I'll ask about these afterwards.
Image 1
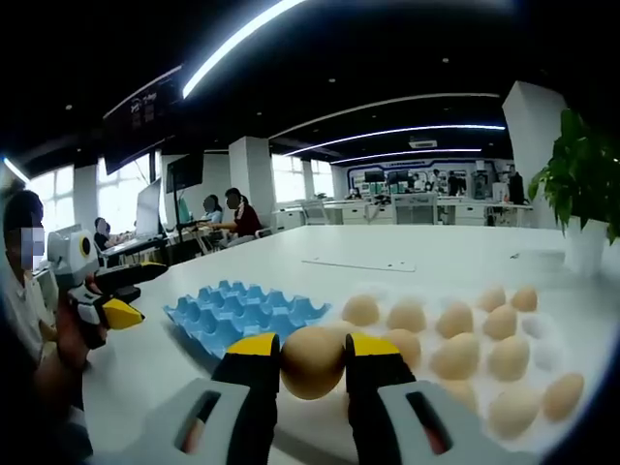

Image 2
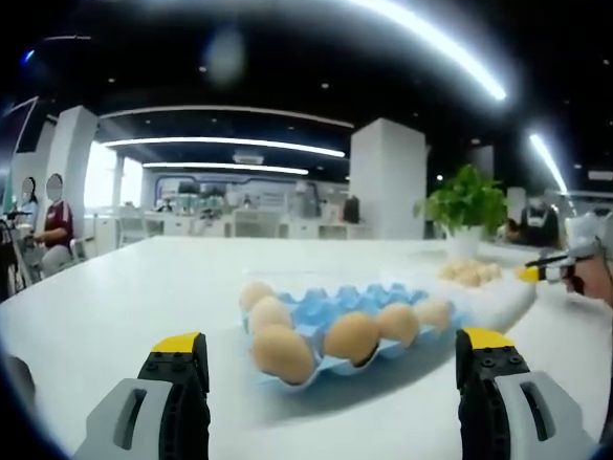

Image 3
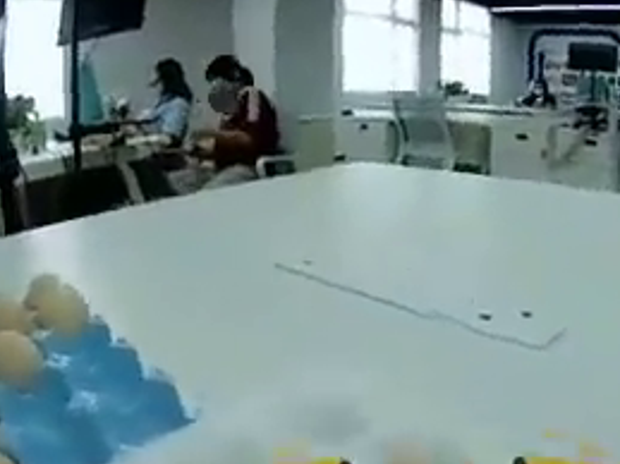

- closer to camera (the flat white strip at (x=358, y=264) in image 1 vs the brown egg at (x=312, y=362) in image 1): brown egg
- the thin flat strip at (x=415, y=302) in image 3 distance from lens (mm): 416
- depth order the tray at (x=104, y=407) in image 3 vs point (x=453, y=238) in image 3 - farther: point (x=453, y=238) in image 3
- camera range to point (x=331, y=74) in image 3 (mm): 4760
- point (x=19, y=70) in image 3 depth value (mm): 3890
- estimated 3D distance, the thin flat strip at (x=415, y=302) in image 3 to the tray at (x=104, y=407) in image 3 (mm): 272
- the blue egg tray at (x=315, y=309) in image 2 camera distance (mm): 224
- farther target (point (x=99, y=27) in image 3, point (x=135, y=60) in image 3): point (x=135, y=60) in image 3
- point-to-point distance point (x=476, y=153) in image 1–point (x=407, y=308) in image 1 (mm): 6657
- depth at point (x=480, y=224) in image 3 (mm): 645
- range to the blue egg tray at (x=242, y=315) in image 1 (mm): 245
